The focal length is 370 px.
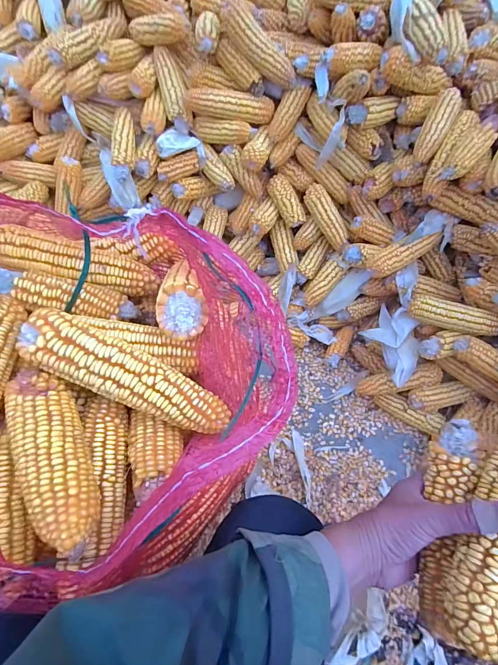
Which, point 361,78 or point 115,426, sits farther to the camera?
point 361,78

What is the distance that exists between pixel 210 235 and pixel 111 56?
23.77 inches

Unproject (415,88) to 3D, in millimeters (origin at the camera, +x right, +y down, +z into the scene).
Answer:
(278, -407, 650)

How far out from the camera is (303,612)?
238 mm

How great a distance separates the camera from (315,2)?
0.637m

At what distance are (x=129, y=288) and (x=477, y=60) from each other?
0.695 m

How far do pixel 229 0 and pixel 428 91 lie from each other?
374 millimetres

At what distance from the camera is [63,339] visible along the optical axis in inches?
11.39

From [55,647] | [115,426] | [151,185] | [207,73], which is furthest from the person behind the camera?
[151,185]

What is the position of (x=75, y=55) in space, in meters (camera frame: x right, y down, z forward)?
(-0.324, -0.512, 0.704)

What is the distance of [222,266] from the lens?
0.314m

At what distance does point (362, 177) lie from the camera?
2.492 ft

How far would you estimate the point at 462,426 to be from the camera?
339 millimetres

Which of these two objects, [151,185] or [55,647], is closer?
[55,647]

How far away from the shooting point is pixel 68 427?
0.917 ft

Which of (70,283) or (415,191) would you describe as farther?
(415,191)

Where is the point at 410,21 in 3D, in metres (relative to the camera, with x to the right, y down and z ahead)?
(0.247, -0.474, 0.599)

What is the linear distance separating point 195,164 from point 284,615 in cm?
78.6

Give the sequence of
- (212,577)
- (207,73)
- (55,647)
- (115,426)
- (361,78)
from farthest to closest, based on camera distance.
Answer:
(207,73) > (361,78) > (115,426) > (212,577) > (55,647)

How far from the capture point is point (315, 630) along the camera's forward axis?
0.235 metres

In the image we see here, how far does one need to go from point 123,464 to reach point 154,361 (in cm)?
9.5

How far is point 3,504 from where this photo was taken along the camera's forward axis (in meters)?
0.271

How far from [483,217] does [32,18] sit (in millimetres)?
972
